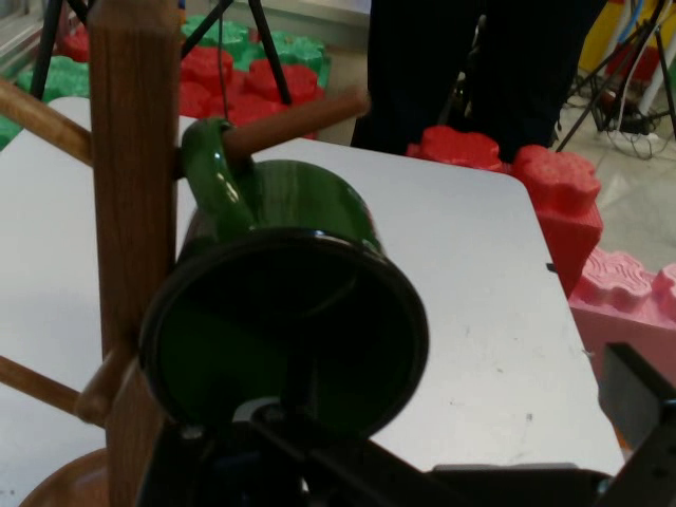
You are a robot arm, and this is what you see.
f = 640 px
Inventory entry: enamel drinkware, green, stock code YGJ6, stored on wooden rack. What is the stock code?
YGJ6
Give me the range from the camera to the wooden post @ (133, 170). Give it in metres. Roughly is fine. Leave out the unit.
0.19
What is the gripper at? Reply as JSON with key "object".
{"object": "green mug"}
How much depth separates the green mug @ (284, 327) from the surface at (628, 73) in metres? Roughly is fine. Leave out the unit.
2.04
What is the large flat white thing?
table
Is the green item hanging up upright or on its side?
on its side
What's the spatial distance between the wooden post @ (133, 170) and the green mug @ (284, 327) in metres? Roughly is fine. Leave out the unit.
0.11
